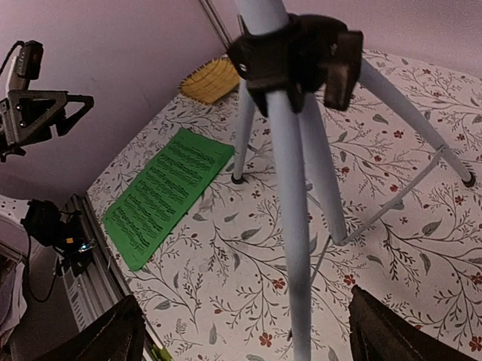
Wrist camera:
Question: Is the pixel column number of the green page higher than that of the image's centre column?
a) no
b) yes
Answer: a) no

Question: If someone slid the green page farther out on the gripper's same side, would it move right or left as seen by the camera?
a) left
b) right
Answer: a) left

